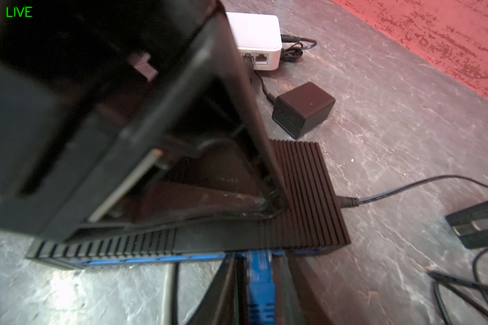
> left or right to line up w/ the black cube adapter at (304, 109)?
right
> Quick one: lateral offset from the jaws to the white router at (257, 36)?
right 5 mm
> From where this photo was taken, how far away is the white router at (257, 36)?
201 mm
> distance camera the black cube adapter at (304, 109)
158 mm
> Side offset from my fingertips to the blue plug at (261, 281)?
right 4 mm
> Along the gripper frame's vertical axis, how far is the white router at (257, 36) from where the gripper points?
up 108 mm
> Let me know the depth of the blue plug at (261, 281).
81 mm
